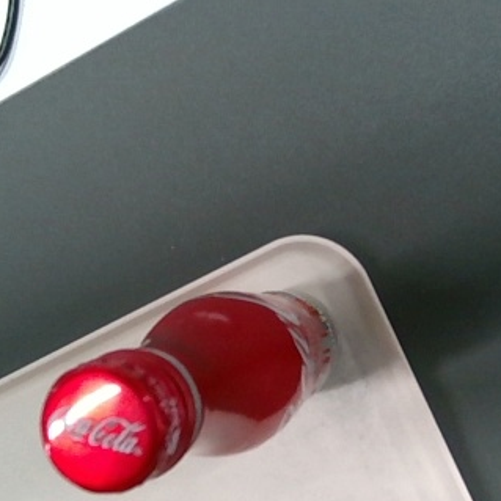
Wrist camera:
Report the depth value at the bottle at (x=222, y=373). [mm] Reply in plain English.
The bottle at (x=222, y=373) sits 163mm from the camera.
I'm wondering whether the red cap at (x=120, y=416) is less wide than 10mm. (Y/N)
N
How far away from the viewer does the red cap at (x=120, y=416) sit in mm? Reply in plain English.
The red cap at (x=120, y=416) appears at a camera distance of 122mm.
